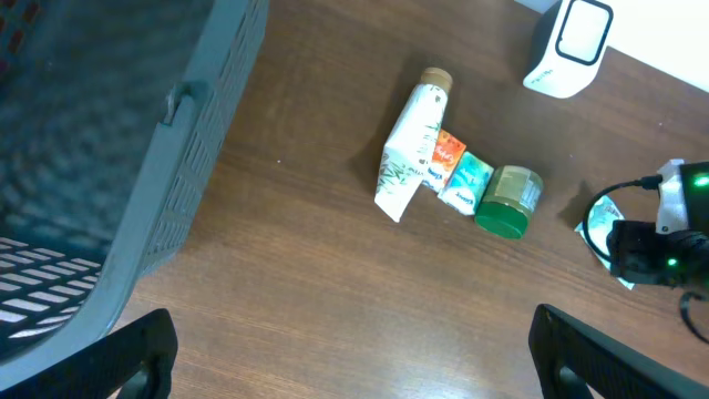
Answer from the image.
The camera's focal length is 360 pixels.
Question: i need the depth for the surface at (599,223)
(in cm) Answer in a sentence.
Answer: In this image, the depth of the surface at (599,223) is roughly 54.3 cm.

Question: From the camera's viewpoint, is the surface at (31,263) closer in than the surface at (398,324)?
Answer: yes

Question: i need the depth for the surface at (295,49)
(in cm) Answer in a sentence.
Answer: The surface at (295,49) lies at roughly 49.5 cm from the camera.

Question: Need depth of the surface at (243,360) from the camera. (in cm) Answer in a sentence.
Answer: Looking through the camera, the surface at (243,360) is about 43.2 cm away.

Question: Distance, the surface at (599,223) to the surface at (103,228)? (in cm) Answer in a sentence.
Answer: The distance of the surface at (599,223) from the surface at (103,228) is about 66.7 cm.

